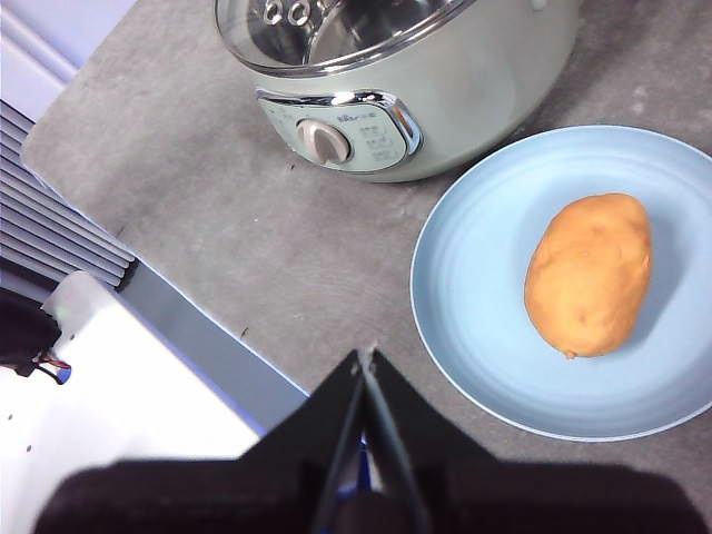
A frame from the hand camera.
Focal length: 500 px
Q1. How much more remote from the camera is point (112, 112) than point (512, 168), in metres? Leave out the unit.
A1. 0.284

Q2. In terms of distance to the camera, which is greater: point (92, 261) or point (432, 81)?
A2. point (92, 261)

Q3. the depth at point (510, 31), in metres? Leave out the unit.
A3. 0.298

Q4. Measure the straight-line distance from point (112, 112) to point (293, 216). Answer in metres. Leave out the unit.
A4. 0.356

Q5. If I'm looking through this camera, how far away is point (293, 216), in metres? Leave out the unit.
A5. 0.441

Q6. Where along the depth axis is point (57, 346), counting from the camera, in metres? Leave out the unit.
A6. 0.492

